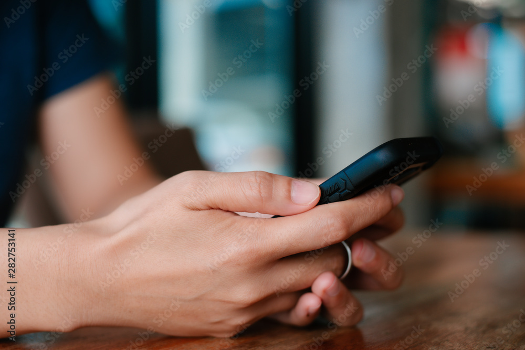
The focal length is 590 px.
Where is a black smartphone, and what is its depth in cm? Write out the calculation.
Position in the image: (381, 167)
Endpoints: (321, 193), (439, 143)
Size in the image = √((439 − 321)² + (193 − 143)²) = 128 px
Real size ≈ 6.3 cm
Depth = focal length × real size ÷ size in the image = 590 × 6.3 ÷ 128 = 29.0 cm
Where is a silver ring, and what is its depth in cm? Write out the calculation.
Position in the image: (349, 260)
Endpoints: (345, 276), (346, 242)
Size in the image = √((346 − 345)² + (276 − 242)²) = 34 px
Real size ≈ 2.0 cm
Depth = focal length × real size ÷ size in the image = 590 × 2.0 ÷ 34 = 34.7 cm
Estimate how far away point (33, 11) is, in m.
0.465
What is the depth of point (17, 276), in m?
0.303
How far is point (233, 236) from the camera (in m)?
0.297
